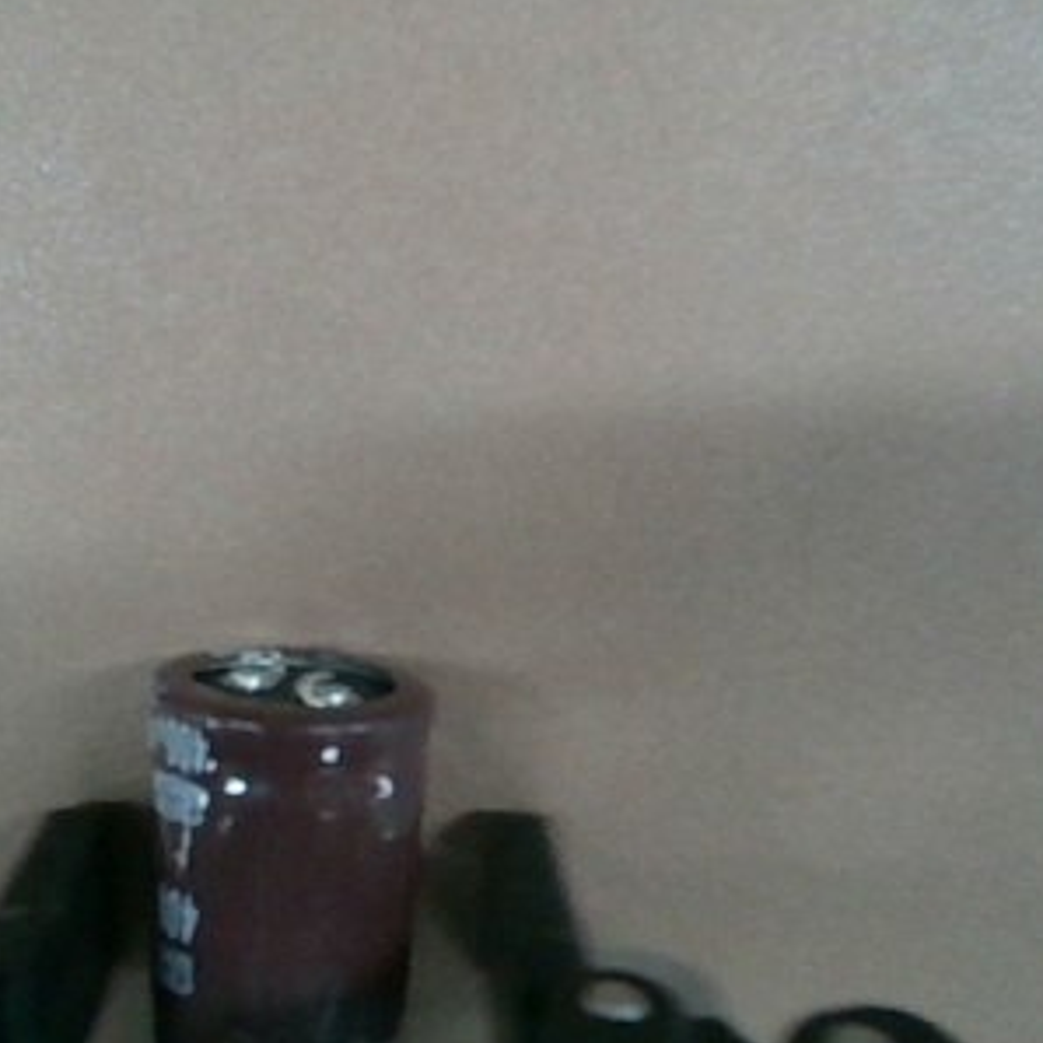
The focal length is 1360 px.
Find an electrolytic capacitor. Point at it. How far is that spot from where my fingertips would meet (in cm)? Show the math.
Where the fingertips would meet: pixel (290, 933), depth ≈ 16.4 cm
Electrolytic capacitor: pixel (288, 754), depth ≈ 12.8 cm
Ahead = object depth - fingertip depth = 12.8 - 16.4 = -3.6 cm
Right of the fingertips ≈ 0.2 cm
Down from the fingertips ≈ -3.1 cm
Straight-line distance = sqrt(ahead^2 + right^2 + down^2) = sqrt((-3.6)^2 + 0.2^2 + (-3.1)^2) = 4.8 cm
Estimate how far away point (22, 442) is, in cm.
15.6
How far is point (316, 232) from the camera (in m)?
0.153
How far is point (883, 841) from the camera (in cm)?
15.4
